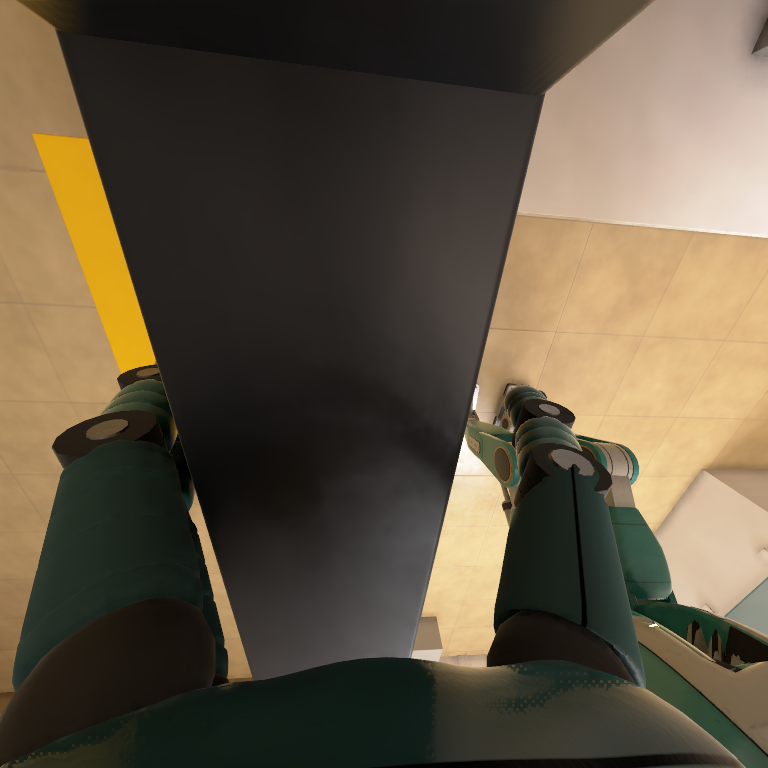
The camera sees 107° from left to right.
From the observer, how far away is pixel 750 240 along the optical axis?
881mm

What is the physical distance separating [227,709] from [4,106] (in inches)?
48.69

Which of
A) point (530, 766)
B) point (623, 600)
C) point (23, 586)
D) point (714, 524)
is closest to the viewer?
point (530, 766)

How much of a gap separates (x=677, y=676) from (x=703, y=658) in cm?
4.4

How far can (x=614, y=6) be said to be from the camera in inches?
0.91

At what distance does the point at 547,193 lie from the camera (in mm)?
471

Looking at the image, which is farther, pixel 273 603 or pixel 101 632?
pixel 273 603

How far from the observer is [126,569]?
38mm

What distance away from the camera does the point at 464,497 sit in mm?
1302

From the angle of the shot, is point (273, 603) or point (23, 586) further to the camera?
point (23, 586)

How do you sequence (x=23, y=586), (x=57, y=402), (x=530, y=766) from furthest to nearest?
(x=23, y=586)
(x=57, y=402)
(x=530, y=766)

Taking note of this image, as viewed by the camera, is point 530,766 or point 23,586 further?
point 23,586

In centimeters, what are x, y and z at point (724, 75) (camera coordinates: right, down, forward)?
(50.8, -46.0, 41.9)

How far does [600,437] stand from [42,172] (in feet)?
6.502

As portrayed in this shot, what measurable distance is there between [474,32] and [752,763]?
571 millimetres

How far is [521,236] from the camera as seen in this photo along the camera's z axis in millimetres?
831

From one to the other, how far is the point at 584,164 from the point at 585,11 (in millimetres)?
622

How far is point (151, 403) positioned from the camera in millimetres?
77

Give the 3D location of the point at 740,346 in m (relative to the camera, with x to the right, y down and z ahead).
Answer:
(1.328, -0.140, 1.047)

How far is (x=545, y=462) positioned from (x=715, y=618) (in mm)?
657

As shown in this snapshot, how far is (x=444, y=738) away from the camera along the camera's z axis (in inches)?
0.94

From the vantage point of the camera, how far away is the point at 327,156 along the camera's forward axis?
38 mm

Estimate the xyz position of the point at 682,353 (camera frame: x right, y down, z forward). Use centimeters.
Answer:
(110.8, -11.3, 104.3)
